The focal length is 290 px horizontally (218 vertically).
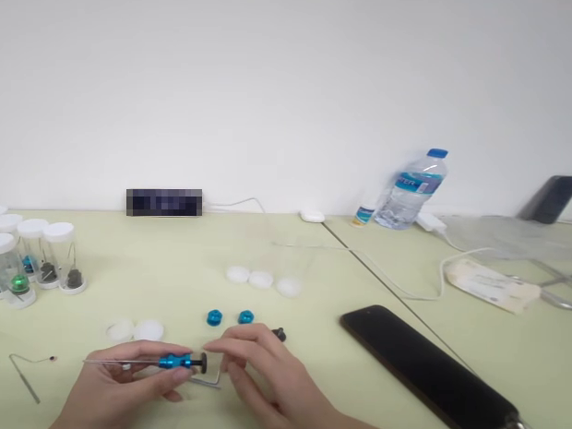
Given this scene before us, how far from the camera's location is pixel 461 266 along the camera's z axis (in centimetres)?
62.3

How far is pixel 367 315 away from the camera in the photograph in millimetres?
447

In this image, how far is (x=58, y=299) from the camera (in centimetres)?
32.8

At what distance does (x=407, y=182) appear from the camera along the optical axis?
2.300 ft

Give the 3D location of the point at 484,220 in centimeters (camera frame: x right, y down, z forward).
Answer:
(45.2, 1.5, 87.9)

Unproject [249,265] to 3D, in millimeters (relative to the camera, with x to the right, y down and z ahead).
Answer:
(-61, 110, 483)

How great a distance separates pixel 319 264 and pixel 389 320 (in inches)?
5.44

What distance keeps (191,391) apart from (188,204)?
0.416m

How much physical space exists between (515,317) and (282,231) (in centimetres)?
35.7

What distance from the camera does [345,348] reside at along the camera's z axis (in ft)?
1.307

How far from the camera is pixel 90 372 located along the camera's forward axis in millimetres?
217

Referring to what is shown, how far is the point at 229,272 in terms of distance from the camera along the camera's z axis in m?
0.461

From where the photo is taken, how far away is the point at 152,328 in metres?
0.327

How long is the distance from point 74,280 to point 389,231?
640mm

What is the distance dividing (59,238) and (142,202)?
11.86 inches

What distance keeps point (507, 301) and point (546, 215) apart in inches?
20.99

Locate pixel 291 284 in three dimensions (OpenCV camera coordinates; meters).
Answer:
(0.003, 0.141, 0.472)

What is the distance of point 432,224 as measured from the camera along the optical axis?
75.9 cm
